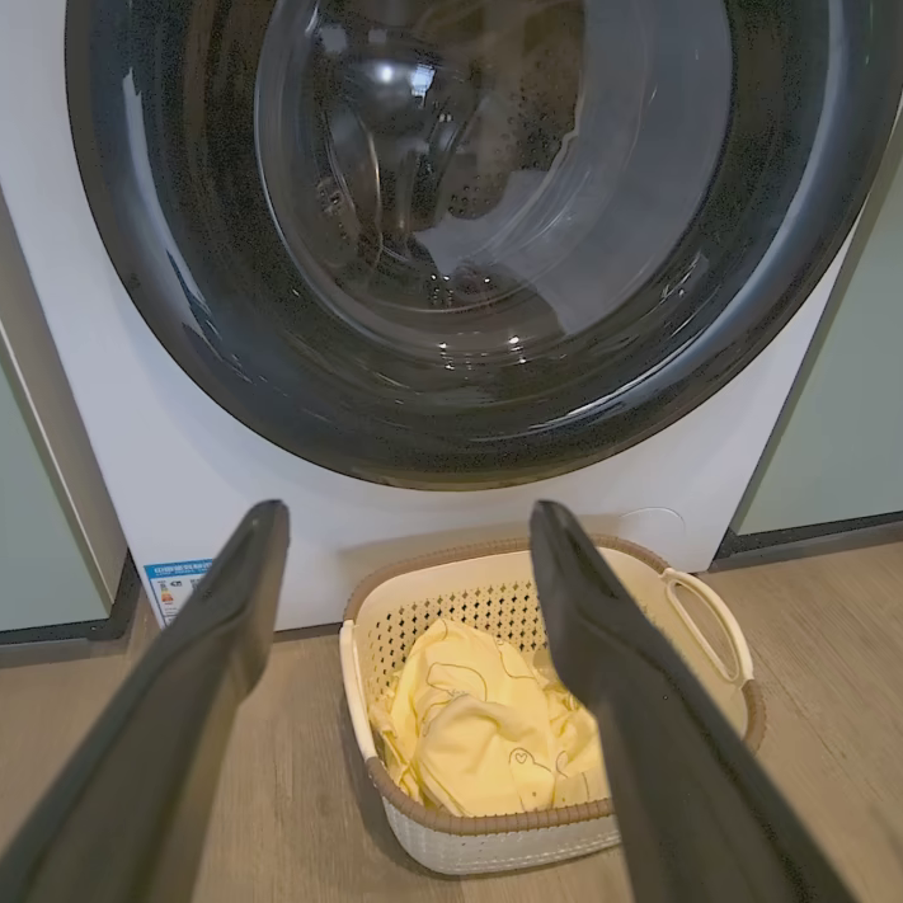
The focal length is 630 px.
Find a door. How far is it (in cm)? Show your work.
Pixel: (214, 307)
Opposite edges: (102, 239), (845, 239)
Apparent size = 845 - 102 = 743 px
Actual size ~ 46.8 cm
Distance from the camera = focal length * actual size / apparent size = 630 * 46.8 / 743 = 39.7 cm
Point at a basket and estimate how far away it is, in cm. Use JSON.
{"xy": [493, 846], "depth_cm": 41.6}
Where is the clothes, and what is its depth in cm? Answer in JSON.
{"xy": [480, 732], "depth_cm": 46.6}
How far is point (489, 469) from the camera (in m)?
0.488
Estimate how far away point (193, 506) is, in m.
0.520
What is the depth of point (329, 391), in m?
0.437
